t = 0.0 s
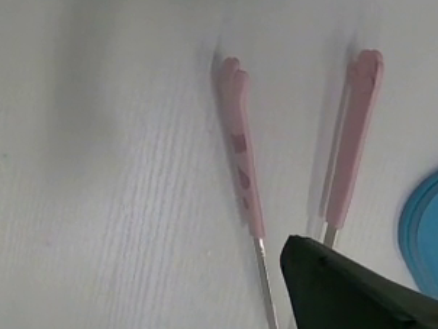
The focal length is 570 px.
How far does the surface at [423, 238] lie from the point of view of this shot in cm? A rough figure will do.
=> 36 cm
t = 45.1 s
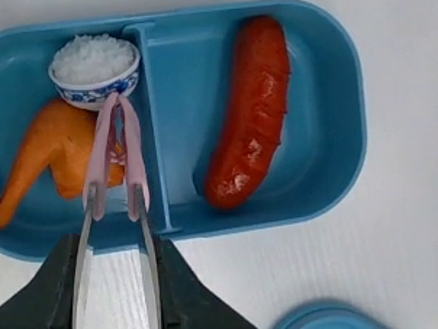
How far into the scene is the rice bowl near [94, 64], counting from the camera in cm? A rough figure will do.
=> 25 cm
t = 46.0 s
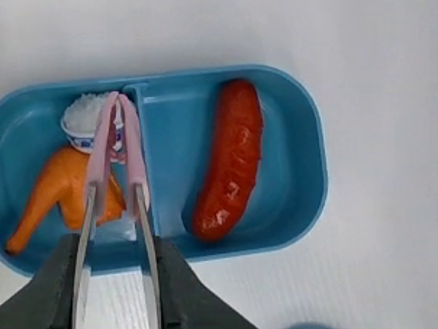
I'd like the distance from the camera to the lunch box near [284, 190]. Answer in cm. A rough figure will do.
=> 36 cm
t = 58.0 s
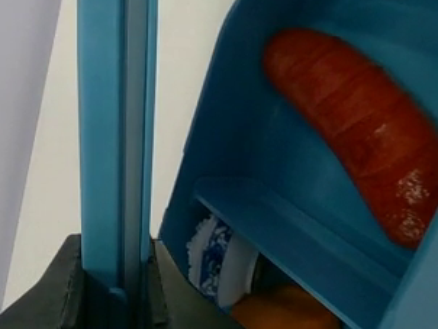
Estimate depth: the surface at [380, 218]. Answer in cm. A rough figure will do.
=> 18 cm
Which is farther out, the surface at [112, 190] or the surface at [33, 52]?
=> the surface at [33, 52]
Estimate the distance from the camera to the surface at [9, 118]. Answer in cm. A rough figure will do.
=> 43 cm
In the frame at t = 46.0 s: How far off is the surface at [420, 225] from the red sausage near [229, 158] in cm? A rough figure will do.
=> 14 cm
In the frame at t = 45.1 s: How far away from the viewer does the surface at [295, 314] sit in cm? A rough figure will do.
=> 32 cm
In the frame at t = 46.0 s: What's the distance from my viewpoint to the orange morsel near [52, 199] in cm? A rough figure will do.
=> 30 cm
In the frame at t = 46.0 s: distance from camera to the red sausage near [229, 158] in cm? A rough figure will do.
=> 33 cm
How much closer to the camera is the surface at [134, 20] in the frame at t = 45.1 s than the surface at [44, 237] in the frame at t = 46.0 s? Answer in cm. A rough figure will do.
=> 6 cm
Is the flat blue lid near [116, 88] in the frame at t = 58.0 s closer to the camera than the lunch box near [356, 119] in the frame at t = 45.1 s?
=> yes
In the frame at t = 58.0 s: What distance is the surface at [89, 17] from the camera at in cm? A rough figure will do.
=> 9 cm
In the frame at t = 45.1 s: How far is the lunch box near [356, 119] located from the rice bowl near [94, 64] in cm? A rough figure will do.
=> 12 cm
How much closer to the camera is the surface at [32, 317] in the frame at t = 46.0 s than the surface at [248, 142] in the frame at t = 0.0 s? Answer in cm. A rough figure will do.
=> 23 cm
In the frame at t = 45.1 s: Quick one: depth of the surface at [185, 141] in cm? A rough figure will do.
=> 29 cm
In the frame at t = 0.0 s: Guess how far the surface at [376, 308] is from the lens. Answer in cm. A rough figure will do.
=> 10 cm
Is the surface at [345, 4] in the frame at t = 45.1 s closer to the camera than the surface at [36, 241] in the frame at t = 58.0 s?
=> yes
